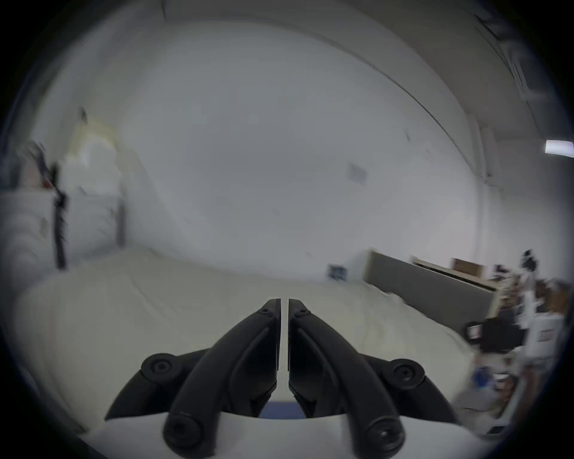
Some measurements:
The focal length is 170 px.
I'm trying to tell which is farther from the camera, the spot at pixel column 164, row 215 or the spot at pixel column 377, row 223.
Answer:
The spot at pixel column 377, row 223
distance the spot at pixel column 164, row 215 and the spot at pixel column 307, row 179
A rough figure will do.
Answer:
4 ft
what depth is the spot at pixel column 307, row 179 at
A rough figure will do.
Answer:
4 ft
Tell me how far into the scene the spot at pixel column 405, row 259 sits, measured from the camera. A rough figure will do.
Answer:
6 ft
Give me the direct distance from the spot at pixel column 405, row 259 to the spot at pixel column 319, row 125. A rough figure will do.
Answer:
6 ft
